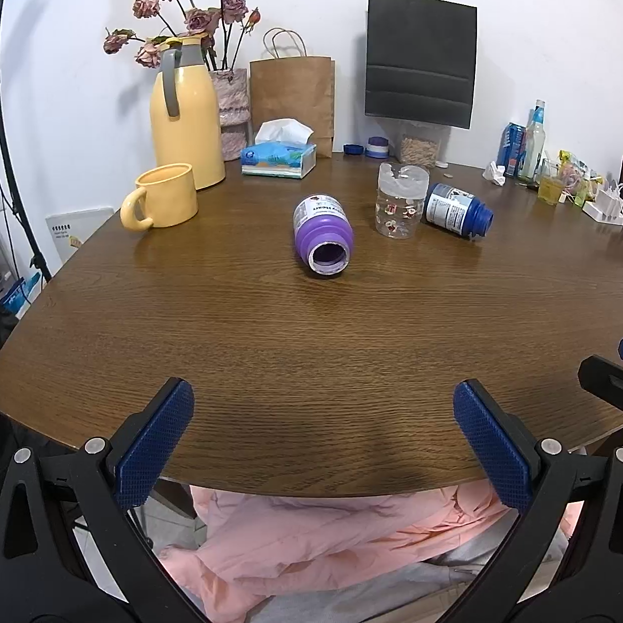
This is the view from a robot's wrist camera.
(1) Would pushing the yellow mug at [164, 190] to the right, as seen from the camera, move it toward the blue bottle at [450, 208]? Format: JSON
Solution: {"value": "yes"}
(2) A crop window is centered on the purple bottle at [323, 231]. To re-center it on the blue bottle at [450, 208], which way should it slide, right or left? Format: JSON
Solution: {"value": "right"}
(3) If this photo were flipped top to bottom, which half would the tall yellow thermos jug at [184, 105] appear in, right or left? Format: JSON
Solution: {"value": "left"}
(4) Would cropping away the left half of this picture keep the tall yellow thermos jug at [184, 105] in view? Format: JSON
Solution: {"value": "no"}
